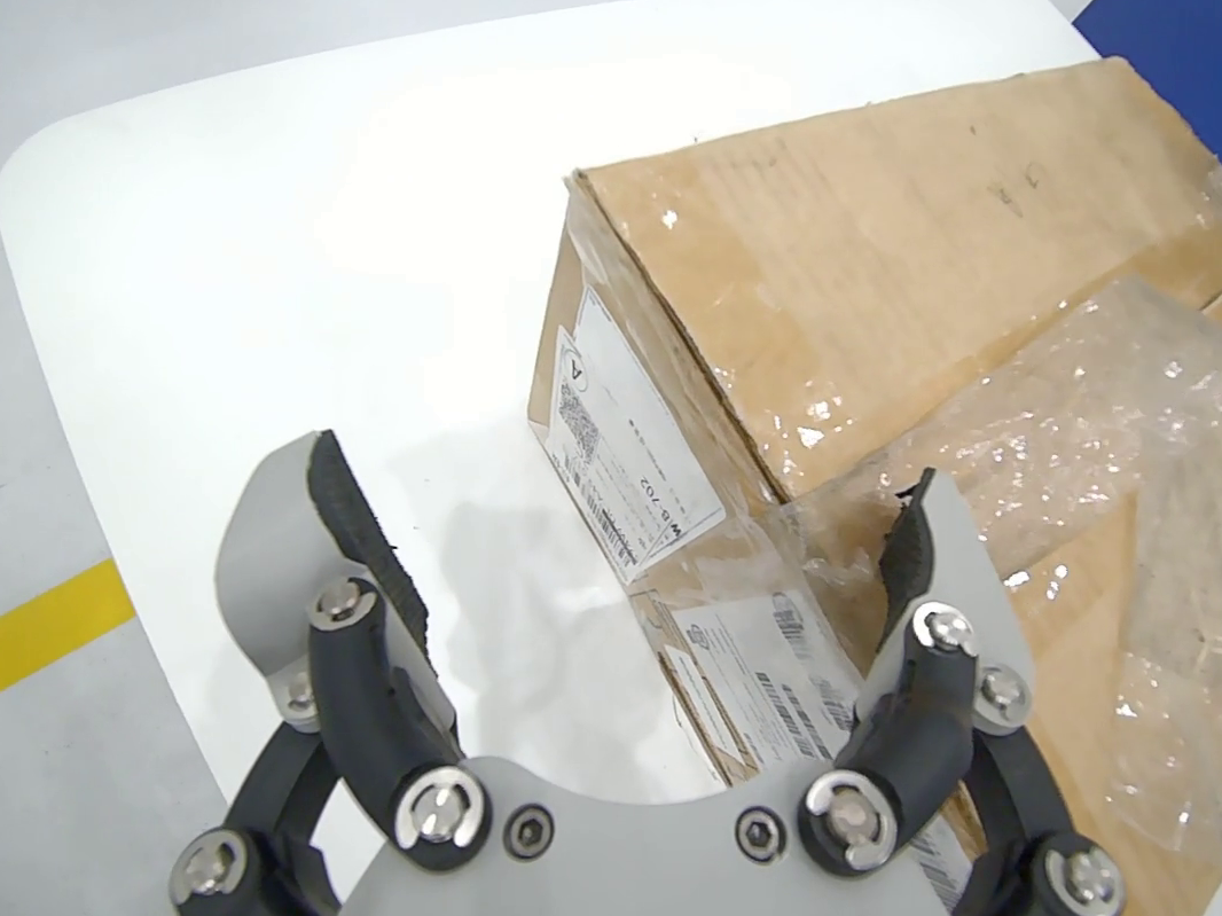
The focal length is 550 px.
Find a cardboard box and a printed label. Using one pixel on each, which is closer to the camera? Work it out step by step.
Cardboard box: at (761, 306), depth ≈ 13.2 cm
Printed label: at (619, 449), depth ≈ 18.2 cm
Compare the depths: 13.2 < 18.2
Closer to the camera: cardboard box
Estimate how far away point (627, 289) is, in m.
0.13
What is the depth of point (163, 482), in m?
0.23
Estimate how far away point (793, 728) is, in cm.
15.7
